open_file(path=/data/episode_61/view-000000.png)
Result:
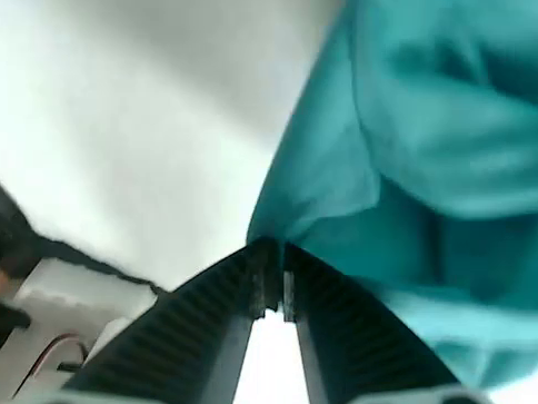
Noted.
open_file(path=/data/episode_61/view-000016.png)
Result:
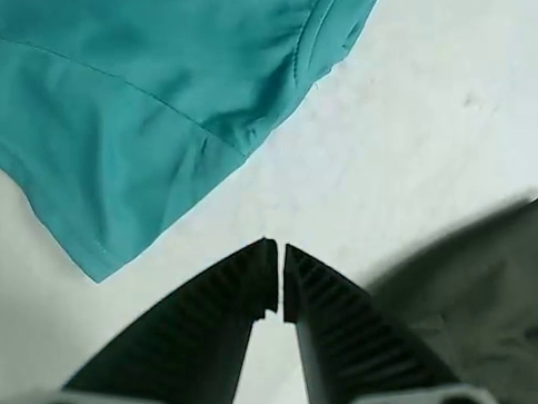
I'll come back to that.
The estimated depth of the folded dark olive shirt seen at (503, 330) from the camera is 29.9cm.
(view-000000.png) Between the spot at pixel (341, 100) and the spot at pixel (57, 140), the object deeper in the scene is the spot at pixel (57, 140).
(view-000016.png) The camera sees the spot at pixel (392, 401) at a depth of 7.6cm.
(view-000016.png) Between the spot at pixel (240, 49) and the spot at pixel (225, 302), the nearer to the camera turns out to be the spot at pixel (225, 302).
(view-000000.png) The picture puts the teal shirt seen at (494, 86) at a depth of 11.8cm.
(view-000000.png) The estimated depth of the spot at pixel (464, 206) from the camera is 13.1cm.
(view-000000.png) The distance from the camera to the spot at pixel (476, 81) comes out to 11.7cm.
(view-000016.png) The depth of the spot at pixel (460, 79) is 30.4cm.
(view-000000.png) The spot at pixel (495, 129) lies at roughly 11.9cm from the camera.
